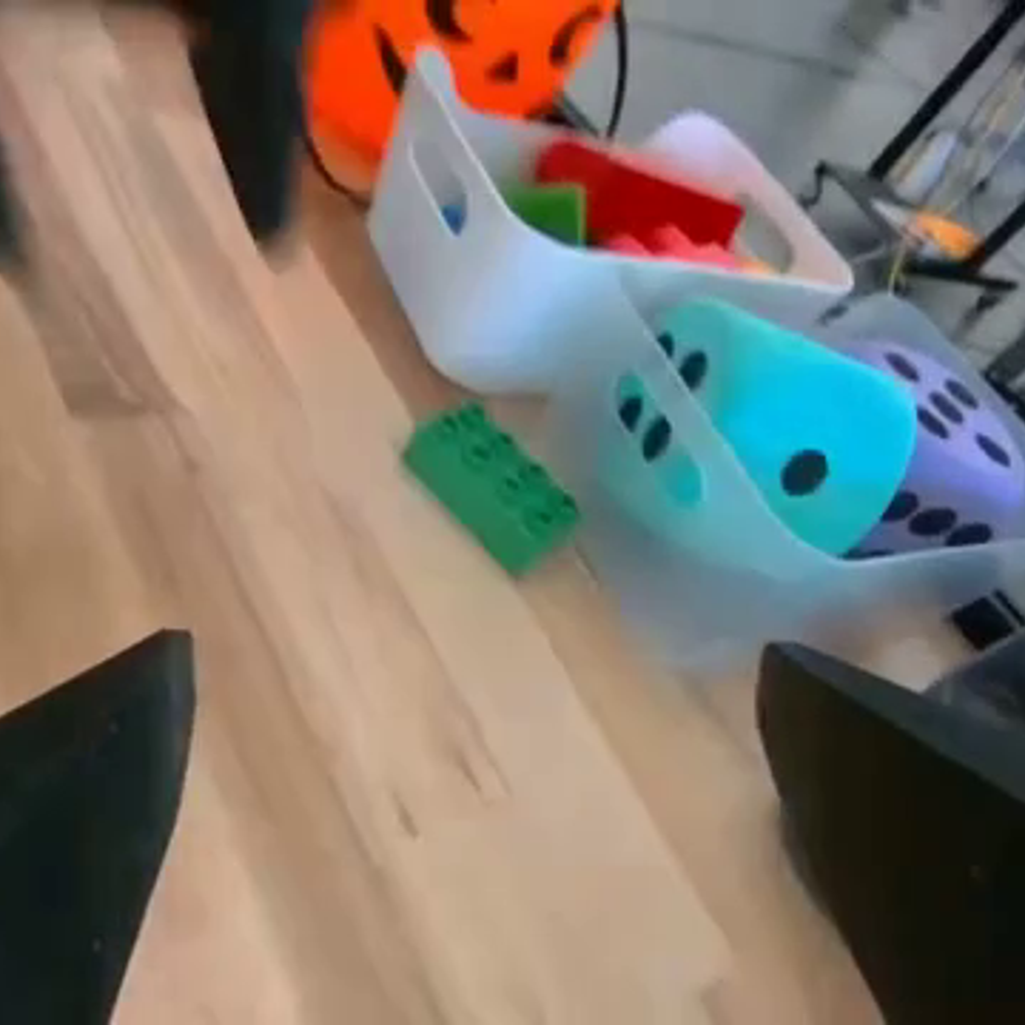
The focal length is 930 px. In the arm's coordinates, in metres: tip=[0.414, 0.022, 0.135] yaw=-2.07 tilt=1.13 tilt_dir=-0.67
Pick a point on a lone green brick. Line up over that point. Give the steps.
Lone green brick: pixel (488, 482)
Going straight down, the gripper lands at: (212, 1004)
Gap right in the picture ≈ 0.072 m
Gap up in the picture ≈ 0.173 m
Picture right, in the arm's axes = (cos(yaw), sin(yaw)) = (cos(-2.07), sin(-2.07)) = (-0.479, -0.878)
Picture up, in the arm's axes = (-sin(yaw), cos(yaw)) = (0.878, -0.479)
Move = gap right × picture right + gap up × picture up = 0.072 × (-0.479, -0.878) + 0.173 × (0.878, -0.479) = (0.117, -0.146) m
Goal = tip + move = (0.414, 0.022) + (0.117, -0.146) = (0.531, -0.124) m
Distance to move = √(0.117² + (-0.146)²) = 0.187 m
Lined up already (within 0.02 m)? 0.187 ≥ 0.02, so no
